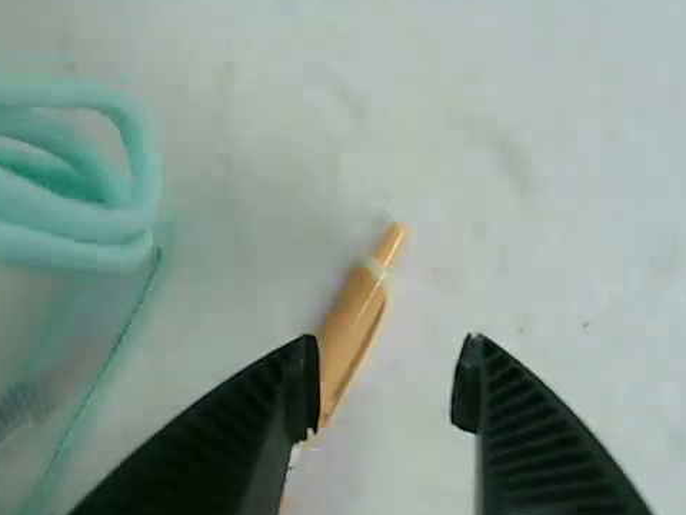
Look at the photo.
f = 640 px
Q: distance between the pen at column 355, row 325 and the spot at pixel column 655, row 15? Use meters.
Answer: I get 0.112 m.
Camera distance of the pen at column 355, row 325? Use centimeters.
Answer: Estimated at 17.2 cm.
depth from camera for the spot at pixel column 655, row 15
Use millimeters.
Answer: About 166 mm from the camera.
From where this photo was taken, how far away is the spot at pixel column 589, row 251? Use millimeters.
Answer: That's 172 mm.
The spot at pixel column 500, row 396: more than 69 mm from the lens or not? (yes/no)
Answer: yes
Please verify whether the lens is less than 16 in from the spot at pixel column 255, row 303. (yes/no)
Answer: yes
